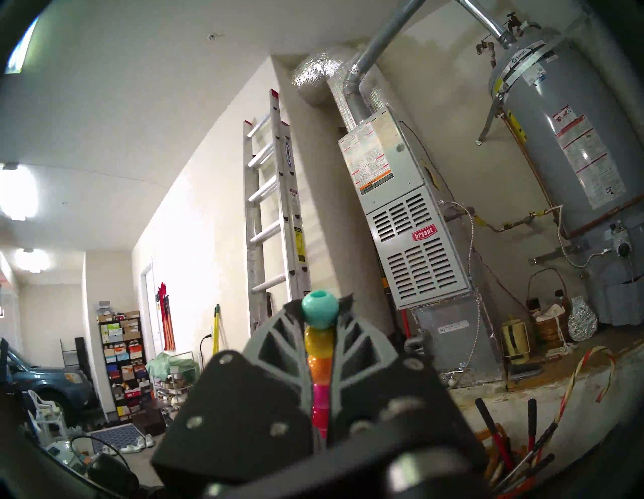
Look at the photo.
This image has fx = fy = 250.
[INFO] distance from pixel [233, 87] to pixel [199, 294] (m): 2.0
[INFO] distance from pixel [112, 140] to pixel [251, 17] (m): 1.7
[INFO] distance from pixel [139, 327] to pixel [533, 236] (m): 5.2
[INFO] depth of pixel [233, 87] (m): 2.0
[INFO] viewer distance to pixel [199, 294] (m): 2.4
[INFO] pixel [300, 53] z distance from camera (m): 1.9
